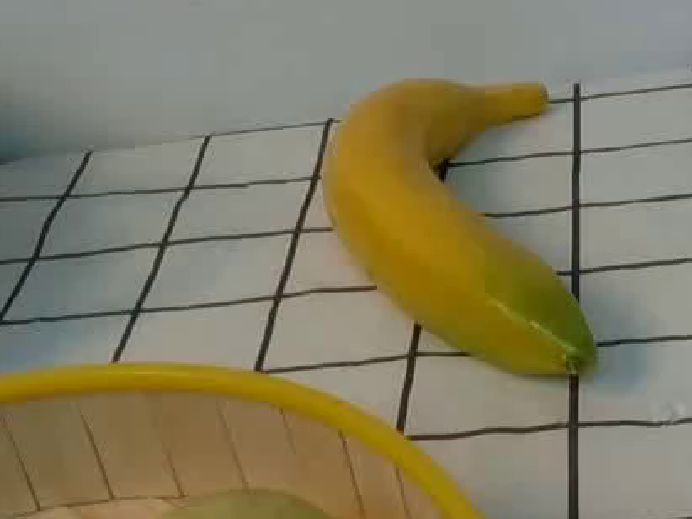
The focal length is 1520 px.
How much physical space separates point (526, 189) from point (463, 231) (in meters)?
0.095

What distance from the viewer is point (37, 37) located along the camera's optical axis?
58.8cm

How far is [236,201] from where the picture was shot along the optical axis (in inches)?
22.11

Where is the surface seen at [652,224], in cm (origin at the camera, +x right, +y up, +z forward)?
(9.9, 1.1, 48.9)

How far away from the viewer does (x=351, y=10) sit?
0.571m

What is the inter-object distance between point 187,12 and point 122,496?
9.84 inches

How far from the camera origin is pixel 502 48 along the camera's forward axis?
57.6 centimetres

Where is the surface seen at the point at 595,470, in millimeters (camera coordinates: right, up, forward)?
(64, -55, 391)

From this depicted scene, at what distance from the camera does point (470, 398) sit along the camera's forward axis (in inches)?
16.89

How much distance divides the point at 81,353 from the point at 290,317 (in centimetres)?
6.8

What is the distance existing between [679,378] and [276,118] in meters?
0.236

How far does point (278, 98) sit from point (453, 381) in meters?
0.195

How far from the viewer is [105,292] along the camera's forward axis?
52.3 cm

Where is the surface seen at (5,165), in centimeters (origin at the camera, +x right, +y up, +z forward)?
(-13.7, 3.8, 62.7)

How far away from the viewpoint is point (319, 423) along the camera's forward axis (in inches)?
12.94

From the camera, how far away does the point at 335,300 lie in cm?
48.7

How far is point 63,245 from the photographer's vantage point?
556 millimetres
